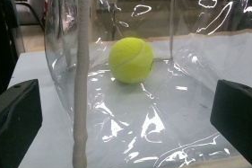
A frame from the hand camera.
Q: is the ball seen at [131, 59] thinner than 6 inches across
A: yes
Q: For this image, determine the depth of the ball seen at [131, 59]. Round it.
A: around 27 centimeters
